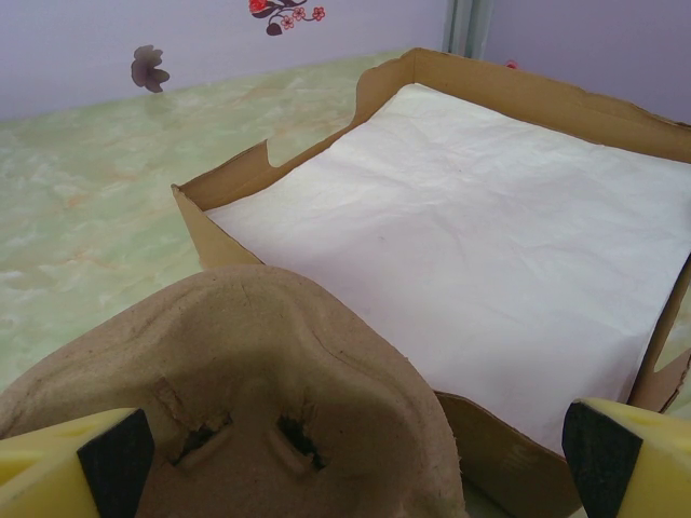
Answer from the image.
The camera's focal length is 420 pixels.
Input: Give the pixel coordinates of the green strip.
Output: There isn't a green strip in this view.
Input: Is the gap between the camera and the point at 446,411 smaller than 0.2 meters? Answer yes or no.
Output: Yes
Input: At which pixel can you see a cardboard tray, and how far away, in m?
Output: 380,90, 0.290 meters
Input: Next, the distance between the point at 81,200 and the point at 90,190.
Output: 0.011 meters or so.
